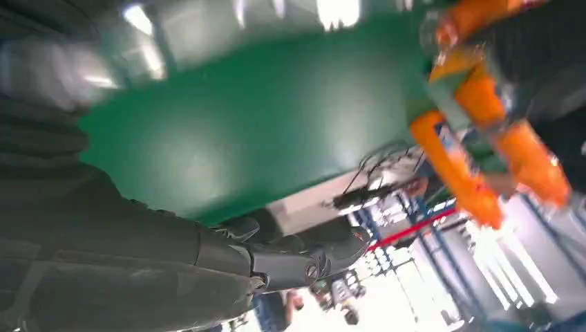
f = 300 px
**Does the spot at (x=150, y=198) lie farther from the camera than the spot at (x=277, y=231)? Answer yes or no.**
no

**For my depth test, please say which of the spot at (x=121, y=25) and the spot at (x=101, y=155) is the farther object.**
spot at (x=101, y=155)

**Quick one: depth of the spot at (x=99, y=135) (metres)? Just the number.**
0.374

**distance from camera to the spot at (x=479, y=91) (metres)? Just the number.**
0.595

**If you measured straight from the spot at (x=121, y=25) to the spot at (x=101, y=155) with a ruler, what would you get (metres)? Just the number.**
0.213

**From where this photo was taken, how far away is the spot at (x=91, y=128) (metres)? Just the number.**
0.356

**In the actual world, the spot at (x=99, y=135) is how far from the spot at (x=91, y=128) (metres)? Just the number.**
0.019

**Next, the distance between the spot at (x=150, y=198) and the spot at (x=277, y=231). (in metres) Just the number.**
0.396

